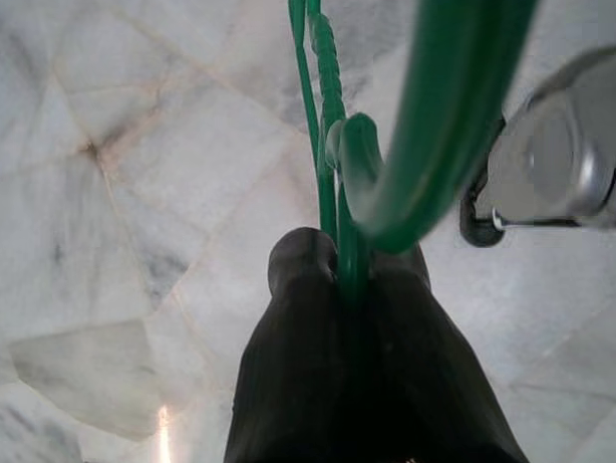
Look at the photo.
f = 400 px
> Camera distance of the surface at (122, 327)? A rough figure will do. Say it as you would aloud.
seventy-six centimetres
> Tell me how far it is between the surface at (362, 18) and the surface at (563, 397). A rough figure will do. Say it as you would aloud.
sixty-five centimetres
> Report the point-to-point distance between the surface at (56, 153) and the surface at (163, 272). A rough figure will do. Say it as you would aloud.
twenty-nine centimetres
